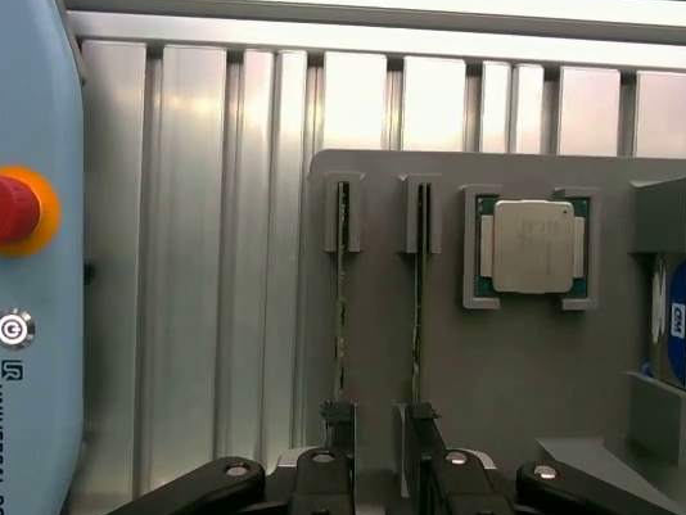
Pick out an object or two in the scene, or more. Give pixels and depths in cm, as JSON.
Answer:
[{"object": "grey fixture", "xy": [527, 384], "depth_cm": 24.7}, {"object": "ram", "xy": [418, 307], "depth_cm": 23.7}, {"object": "processor", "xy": [536, 245], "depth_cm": 23.2}]

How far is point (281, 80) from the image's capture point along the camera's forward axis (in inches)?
9.96

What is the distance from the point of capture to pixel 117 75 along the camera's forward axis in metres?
0.252

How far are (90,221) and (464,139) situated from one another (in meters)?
0.191

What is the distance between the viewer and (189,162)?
25.4 centimetres

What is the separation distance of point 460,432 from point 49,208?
21.2cm

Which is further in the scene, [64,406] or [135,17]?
[135,17]

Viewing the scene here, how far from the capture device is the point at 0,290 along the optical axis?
0.216 metres

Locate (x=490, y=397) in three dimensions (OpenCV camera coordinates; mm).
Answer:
(73, 69, 247)

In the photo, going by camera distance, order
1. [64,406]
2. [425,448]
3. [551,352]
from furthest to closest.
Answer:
1. [551,352]
2. [64,406]
3. [425,448]

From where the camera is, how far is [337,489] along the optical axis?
9.7 cm

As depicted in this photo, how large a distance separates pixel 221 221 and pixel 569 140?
0.180 metres

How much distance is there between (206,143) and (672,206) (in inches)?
8.65

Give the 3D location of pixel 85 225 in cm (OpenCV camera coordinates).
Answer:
(-12.7, -1.6, 25.2)

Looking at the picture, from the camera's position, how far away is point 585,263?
23.7cm

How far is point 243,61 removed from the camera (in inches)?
9.97

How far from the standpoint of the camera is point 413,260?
0.246 metres

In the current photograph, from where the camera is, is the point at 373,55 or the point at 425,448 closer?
the point at 425,448
